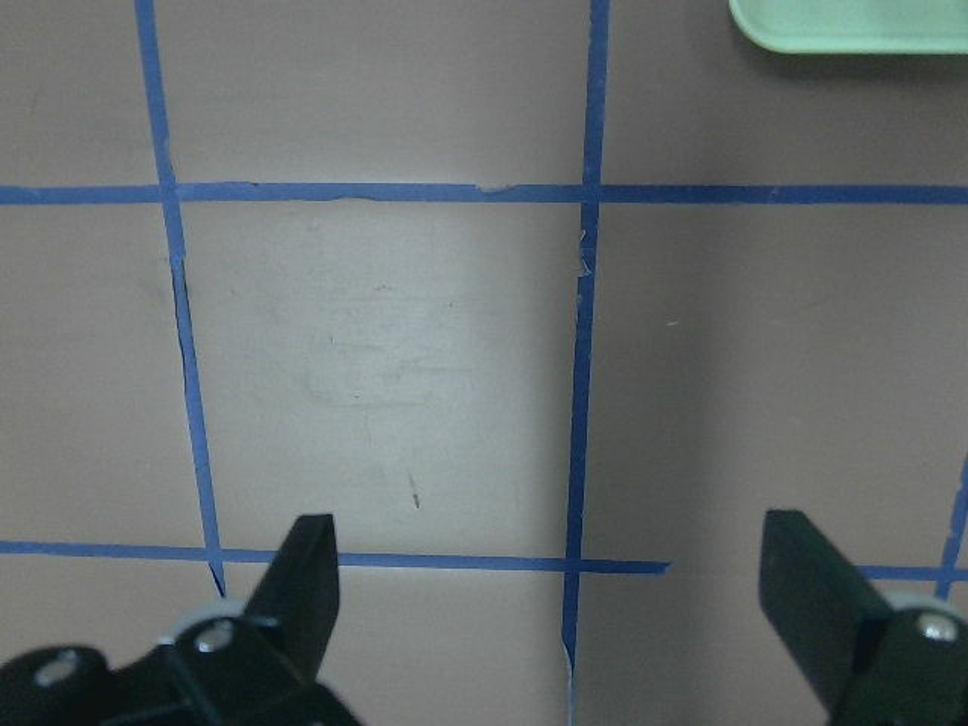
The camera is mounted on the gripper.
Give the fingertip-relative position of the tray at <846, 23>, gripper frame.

right: 16.3 centimetres, up: 16.6 centimetres, forward: 24.6 centimetres

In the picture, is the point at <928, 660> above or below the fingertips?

below

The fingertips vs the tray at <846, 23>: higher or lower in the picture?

lower

